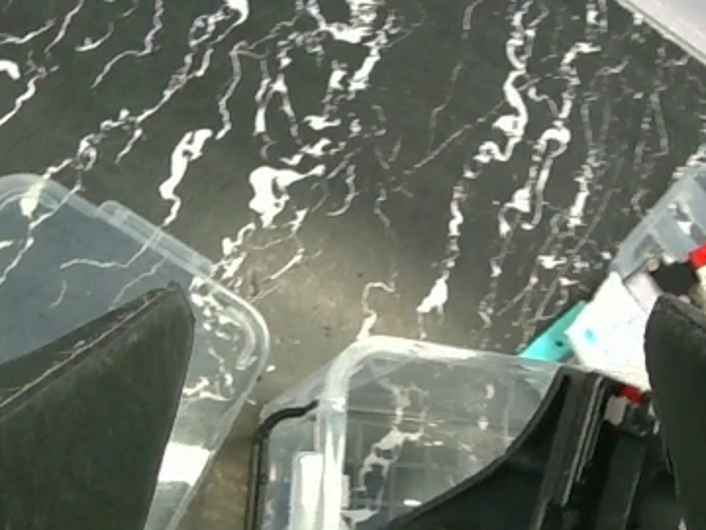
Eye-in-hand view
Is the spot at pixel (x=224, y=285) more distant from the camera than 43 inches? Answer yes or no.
no
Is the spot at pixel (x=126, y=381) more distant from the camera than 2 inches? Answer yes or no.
yes
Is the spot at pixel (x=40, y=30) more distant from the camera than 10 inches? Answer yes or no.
yes
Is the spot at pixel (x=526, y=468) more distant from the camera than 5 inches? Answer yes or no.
yes
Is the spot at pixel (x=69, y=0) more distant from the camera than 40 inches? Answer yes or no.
no
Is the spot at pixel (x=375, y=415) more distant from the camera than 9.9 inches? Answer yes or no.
yes
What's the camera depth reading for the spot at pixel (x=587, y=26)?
~25.0 inches
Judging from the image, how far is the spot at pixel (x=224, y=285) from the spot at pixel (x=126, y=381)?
~12.8 inches
